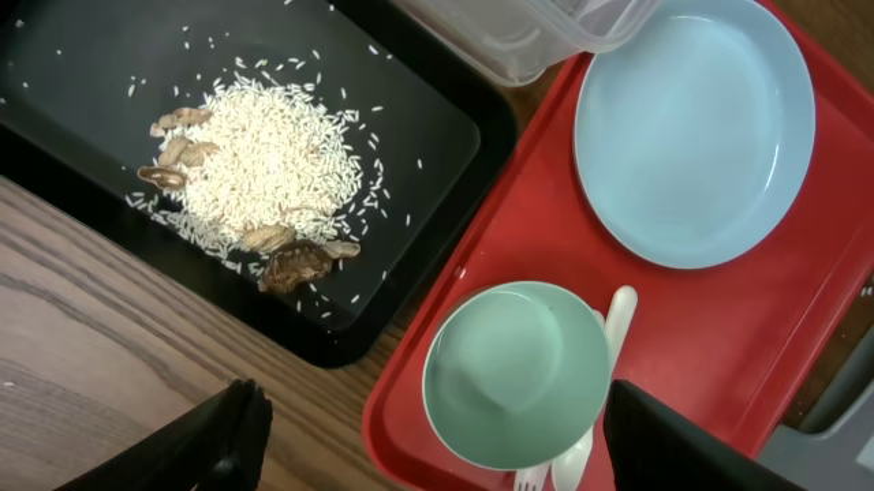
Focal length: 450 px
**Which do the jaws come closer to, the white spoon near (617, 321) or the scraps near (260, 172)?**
scraps

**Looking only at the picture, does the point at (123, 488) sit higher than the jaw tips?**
No.

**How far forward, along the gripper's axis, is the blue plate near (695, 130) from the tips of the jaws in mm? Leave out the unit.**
249

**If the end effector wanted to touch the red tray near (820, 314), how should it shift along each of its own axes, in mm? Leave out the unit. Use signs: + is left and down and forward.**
[-308, 132, 223]

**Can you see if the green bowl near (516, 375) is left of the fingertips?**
No.

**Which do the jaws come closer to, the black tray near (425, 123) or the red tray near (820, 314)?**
black tray

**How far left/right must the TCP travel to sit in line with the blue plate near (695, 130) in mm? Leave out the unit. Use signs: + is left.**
-184

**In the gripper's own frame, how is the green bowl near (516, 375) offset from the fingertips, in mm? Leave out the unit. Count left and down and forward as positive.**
[-56, 147, 170]

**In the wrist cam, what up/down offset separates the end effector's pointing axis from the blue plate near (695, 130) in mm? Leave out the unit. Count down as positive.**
-9

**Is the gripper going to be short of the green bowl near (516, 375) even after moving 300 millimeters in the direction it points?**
No.

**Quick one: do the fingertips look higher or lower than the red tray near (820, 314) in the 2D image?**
Lower.

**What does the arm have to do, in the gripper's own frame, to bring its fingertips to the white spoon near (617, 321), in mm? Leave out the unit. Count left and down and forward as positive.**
[-130, 116, 192]

